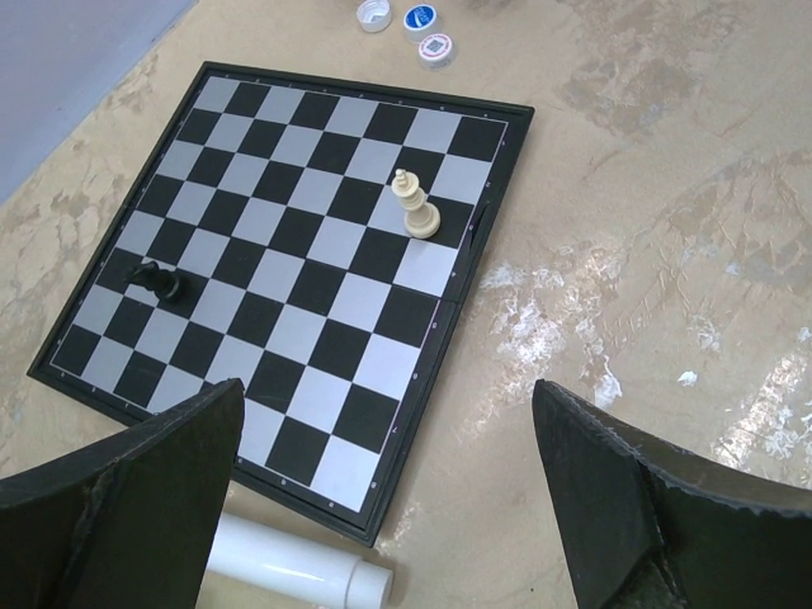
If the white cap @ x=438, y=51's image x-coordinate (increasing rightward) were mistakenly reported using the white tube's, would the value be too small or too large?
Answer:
Too small
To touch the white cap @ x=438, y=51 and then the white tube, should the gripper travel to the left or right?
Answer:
Left
